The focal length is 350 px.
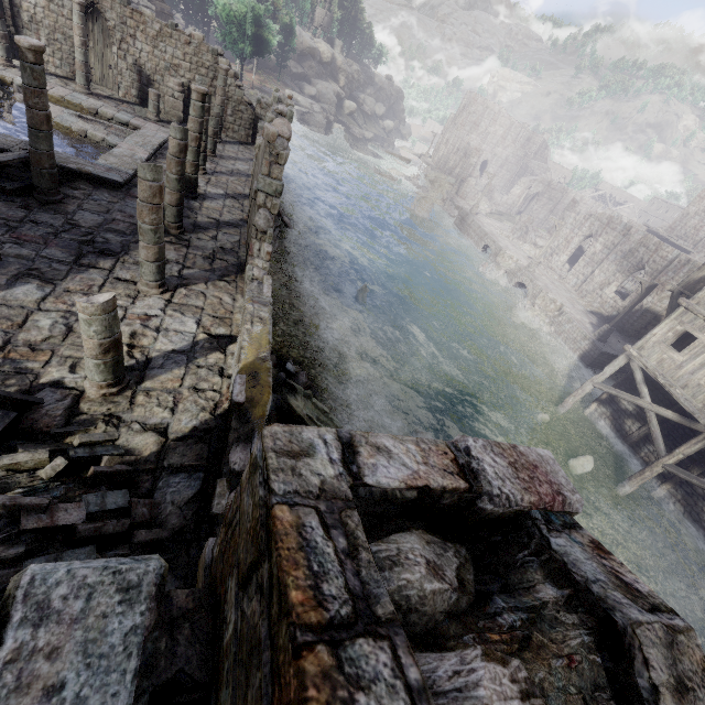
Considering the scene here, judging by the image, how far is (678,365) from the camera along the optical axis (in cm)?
1517

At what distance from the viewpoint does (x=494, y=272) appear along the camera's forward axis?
1330 inches

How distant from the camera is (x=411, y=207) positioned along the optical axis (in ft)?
139

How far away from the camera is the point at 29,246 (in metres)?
9.23

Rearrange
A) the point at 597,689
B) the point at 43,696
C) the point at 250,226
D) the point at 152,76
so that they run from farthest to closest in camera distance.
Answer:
the point at 152,76 > the point at 250,226 > the point at 43,696 > the point at 597,689

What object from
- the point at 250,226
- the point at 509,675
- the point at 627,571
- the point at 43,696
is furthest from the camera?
the point at 250,226

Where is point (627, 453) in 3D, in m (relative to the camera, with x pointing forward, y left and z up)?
(18.16, -14.16, -5.19)

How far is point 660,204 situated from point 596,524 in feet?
268

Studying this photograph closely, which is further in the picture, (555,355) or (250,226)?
(555,355)

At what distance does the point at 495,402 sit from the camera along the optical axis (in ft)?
59.4

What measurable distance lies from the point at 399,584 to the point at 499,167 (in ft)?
267

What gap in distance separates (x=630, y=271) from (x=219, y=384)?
3407cm

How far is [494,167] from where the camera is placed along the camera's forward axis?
68.1m

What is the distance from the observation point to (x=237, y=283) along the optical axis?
11453 mm

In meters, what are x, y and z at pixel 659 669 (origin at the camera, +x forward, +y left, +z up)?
(1.01, -0.88, -0.90)

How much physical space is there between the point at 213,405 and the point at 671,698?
25.6 feet

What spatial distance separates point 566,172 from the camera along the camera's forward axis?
260 feet

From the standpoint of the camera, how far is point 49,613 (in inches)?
46.9

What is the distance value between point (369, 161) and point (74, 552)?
62.0 m

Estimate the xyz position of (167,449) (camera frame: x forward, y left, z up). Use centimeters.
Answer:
(665, 348, -184)

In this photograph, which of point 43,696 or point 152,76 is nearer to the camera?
point 43,696

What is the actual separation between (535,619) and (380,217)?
37635 mm

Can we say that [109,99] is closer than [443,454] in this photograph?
No
